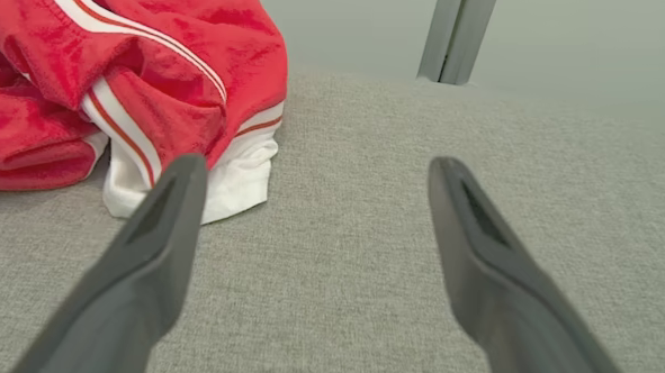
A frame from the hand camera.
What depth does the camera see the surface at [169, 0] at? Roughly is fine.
I'd estimate 36 cm.
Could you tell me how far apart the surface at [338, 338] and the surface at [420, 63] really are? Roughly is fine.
Somewhere around 61 cm.
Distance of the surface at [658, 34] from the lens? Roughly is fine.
Maybe 75 cm.
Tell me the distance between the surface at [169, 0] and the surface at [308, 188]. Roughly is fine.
That's roughly 17 cm.
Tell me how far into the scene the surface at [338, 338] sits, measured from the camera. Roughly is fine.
The depth is 23 cm.
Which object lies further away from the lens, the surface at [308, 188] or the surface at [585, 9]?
I'd go with the surface at [585, 9].
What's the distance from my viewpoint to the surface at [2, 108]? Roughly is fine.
Around 25 cm.
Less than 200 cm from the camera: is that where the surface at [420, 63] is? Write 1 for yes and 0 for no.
1
